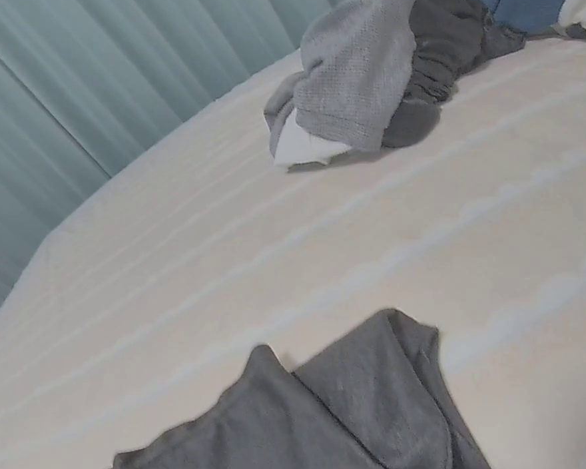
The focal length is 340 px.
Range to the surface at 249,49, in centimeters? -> 138.3 cm.
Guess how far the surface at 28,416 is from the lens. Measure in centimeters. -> 30.3 cm.
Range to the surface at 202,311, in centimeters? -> 27.3 cm.
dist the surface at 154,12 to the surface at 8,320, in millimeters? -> 1236 mm.
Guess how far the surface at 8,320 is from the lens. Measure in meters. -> 0.707 m.
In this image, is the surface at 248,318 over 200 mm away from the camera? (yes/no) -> Yes.
